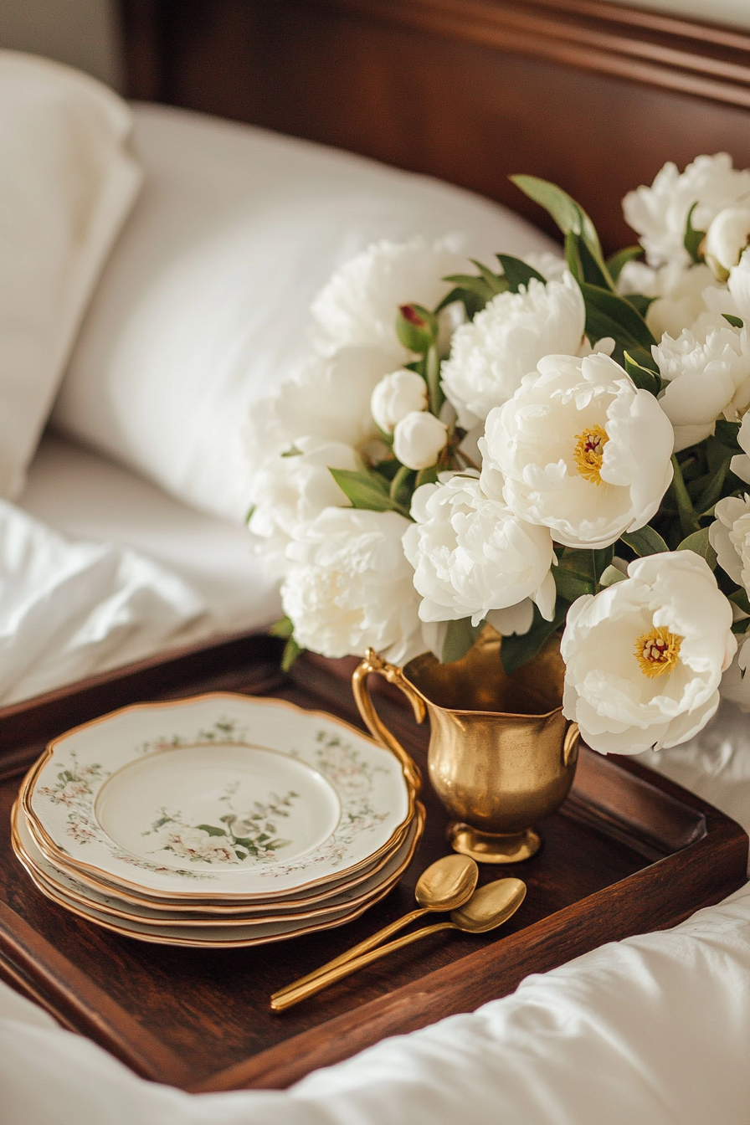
Guess how far the gold pitcher at (487, 741) is from the lens. Approx. 861 millimeters.
how far is the spoon bowl at (490, 906) from the gold pitcher at (487, 741) in real life Approx. 84 millimeters.
Is the stack of plates at (215, 823) less than 2100 millimeters away from where the picture was taken? Yes.
What depth does the camera see the gold spoon at (462, 919) at? Approx. 846 millimeters.
Say which is more distant from the camera: the spoon bowl at (490, 906) or point (670, 218). Point (670, 218).
What's the depth to point (357, 339)? Approx. 973 millimeters.
If I'm looking through this camera, how far away is point (665, 119)? Approx. 1269 millimeters.
What's the depth of point (370, 633) in this frame? Approx. 857 millimeters.
